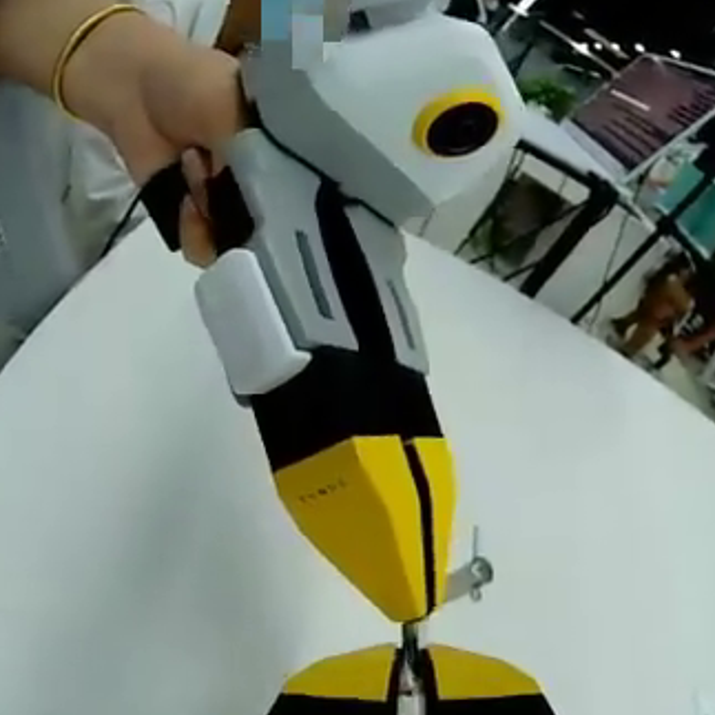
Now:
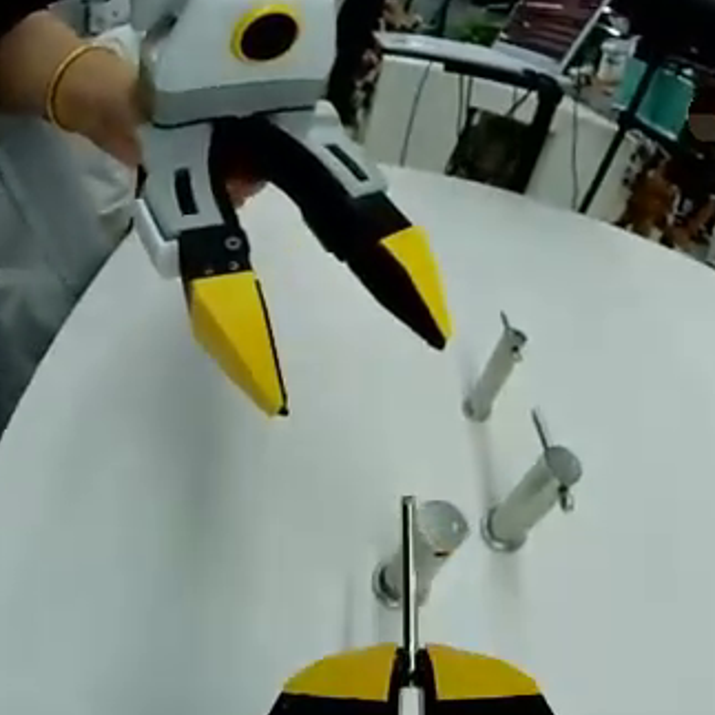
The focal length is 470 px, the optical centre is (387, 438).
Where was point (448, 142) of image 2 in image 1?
[484, 201]
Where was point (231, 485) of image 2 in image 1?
[139, 642]
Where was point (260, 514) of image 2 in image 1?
[164, 683]
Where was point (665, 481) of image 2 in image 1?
[592, 690]
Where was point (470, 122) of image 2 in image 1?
[511, 177]
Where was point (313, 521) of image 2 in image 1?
[217, 702]
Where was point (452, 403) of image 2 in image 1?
hidden
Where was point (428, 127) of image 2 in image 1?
hidden
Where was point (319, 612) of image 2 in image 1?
out of view
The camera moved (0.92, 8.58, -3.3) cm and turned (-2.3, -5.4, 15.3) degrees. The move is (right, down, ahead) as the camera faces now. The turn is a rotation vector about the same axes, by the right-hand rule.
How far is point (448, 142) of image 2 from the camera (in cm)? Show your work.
Match in image 1: (484, 201)
Lens distortion: too large to triangulate
Estimated depth ≈ 169.3 cm
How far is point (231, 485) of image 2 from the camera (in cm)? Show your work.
Match in image 1: (139, 642)
Lens distortion: too large to triangulate
Estimated depth ≈ 22.1 cm
